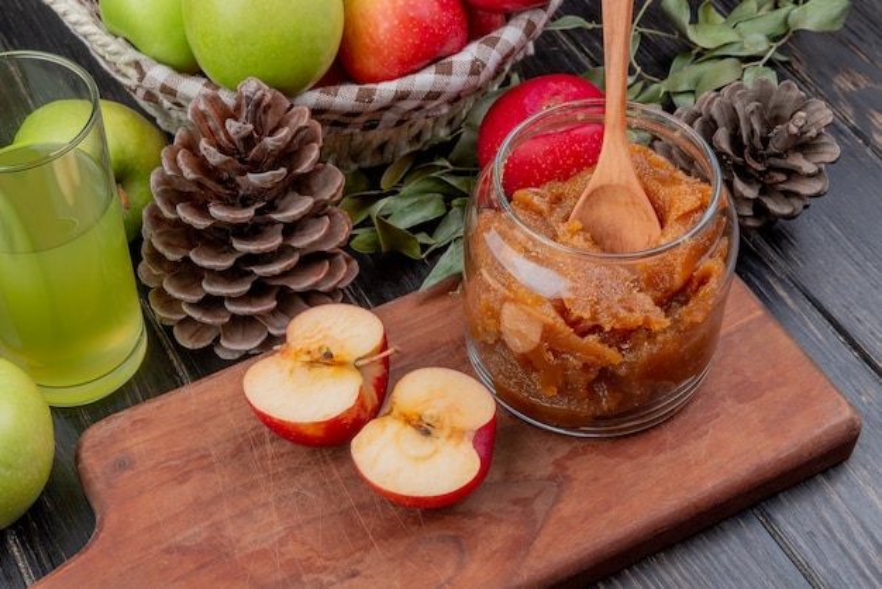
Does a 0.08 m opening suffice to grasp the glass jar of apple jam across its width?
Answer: Nope
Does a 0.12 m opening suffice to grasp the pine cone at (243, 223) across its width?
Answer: Yep
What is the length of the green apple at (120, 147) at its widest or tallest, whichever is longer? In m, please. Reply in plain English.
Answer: 0.066 m or so.
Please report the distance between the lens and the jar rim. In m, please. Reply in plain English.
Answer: The camera is 0.786 m from the jar rim.
